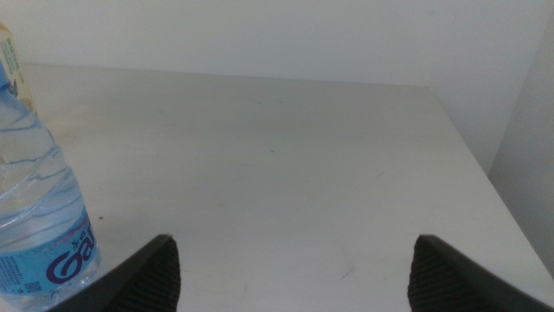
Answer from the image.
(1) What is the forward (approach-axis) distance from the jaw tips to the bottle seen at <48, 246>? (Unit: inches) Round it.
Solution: That'd be 4 inches.
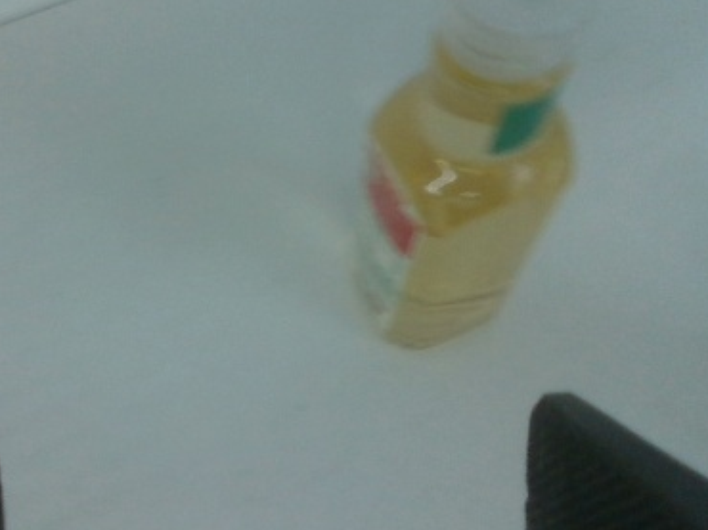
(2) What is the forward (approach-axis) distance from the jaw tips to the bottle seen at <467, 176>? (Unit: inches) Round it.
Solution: That'd be 7 inches.
